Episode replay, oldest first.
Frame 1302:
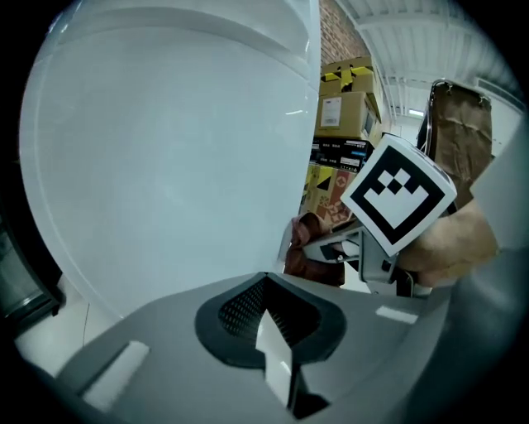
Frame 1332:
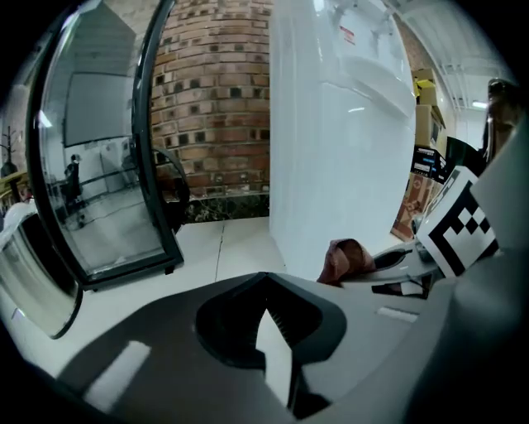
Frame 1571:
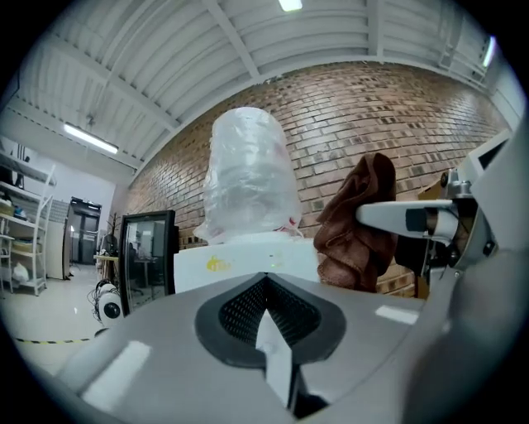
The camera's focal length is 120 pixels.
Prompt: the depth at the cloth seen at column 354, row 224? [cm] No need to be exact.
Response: 13 cm.

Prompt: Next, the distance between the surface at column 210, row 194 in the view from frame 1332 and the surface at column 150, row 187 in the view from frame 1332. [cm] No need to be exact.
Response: 33 cm.

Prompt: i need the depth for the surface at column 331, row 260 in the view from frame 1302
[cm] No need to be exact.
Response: 13 cm.

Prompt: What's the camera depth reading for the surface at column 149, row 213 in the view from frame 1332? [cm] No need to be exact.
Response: 24 cm.

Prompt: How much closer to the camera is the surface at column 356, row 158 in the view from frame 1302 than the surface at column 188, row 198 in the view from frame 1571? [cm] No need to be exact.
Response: 47 cm.

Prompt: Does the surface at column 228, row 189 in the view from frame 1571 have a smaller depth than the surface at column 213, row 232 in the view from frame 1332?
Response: Yep.

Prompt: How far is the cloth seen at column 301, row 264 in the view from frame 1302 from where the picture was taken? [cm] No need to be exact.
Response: 19 cm.

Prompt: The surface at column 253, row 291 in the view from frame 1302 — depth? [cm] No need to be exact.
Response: 8 cm.

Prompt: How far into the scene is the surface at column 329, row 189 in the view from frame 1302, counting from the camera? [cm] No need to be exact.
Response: 41 cm.

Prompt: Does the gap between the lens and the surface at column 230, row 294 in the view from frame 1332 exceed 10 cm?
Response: Nope.

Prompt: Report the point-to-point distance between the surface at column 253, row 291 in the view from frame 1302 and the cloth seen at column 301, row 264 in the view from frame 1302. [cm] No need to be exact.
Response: 13 cm.

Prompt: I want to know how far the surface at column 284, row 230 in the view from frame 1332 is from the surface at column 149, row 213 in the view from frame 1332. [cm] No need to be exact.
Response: 35 cm.

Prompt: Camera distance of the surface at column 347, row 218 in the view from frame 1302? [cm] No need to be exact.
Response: 37 cm.

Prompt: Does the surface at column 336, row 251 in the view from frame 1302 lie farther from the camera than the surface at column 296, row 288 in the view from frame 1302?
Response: Yep.

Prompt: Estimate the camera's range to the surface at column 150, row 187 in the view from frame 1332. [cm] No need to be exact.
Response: 22 cm.

